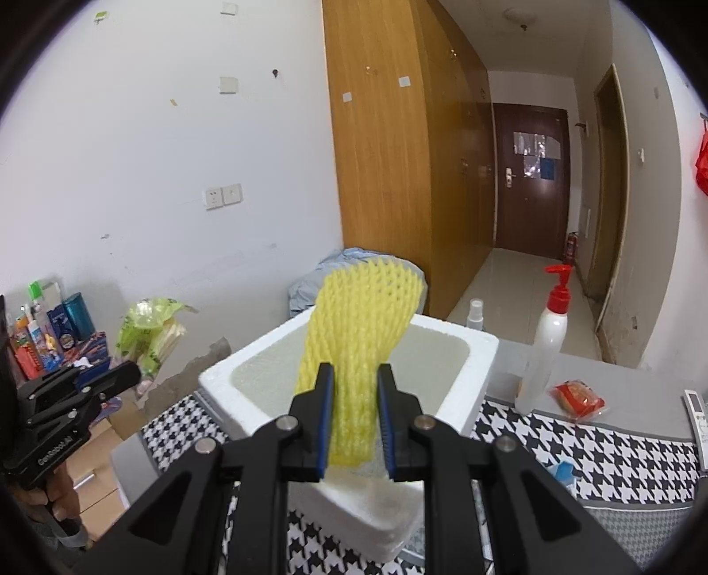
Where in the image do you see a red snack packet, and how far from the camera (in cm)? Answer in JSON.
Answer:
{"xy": [578, 398], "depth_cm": 26.4}

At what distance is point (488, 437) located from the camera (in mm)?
276

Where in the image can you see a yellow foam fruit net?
(359,327)

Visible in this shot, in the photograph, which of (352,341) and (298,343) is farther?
(298,343)

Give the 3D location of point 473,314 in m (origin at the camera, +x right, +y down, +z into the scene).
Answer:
(0.155, 0.018, 0.330)

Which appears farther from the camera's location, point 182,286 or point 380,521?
point 182,286

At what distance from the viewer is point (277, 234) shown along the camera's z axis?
4.191ft

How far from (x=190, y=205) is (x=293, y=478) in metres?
1.122

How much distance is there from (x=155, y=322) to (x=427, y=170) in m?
1.330

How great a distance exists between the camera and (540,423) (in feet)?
0.891

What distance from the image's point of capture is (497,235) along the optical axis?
3.322m

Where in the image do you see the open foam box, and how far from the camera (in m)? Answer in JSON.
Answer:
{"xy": [474, 372], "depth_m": 0.170}

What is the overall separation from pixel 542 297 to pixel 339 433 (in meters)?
2.636

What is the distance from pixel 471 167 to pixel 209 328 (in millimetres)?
2171

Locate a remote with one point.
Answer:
(698,416)

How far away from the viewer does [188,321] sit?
3.241 feet

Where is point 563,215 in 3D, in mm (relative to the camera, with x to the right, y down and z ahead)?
(2713, -1116, 2623)

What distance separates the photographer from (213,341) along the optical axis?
43.47 inches

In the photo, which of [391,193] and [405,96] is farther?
[391,193]

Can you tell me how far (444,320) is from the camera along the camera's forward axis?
1.895m

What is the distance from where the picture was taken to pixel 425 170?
3.944 ft

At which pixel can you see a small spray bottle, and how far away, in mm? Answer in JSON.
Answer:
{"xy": [476, 314], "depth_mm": 327}

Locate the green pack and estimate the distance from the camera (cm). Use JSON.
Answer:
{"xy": [151, 327], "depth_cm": 15.2}
